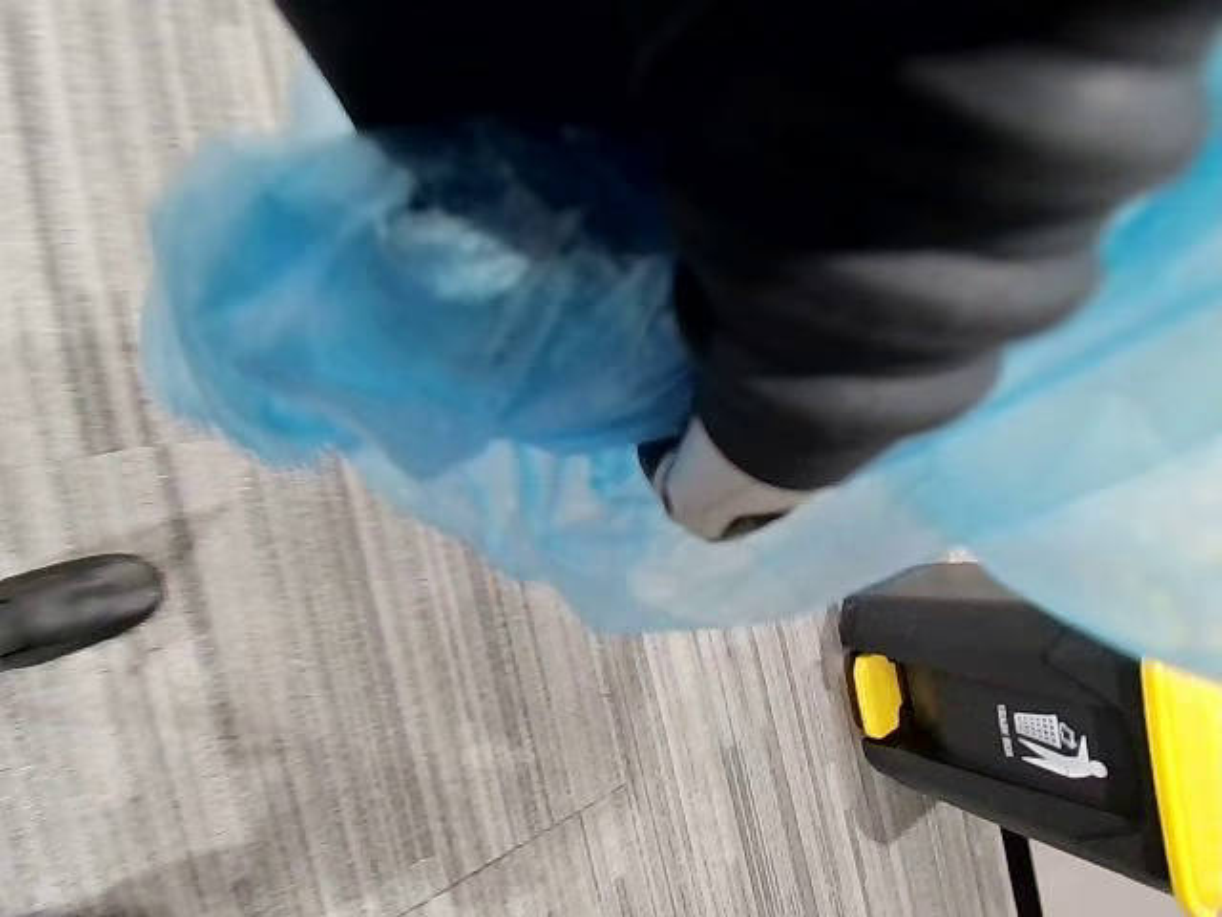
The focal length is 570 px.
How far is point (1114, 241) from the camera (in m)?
0.074
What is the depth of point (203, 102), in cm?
51.9
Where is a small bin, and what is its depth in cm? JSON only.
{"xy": [1083, 746], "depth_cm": 62.6}
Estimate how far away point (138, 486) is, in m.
0.478
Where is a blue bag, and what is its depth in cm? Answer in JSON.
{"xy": [426, 304], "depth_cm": 8.2}
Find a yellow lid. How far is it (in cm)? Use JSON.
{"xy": [875, 677], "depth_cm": 88.8}
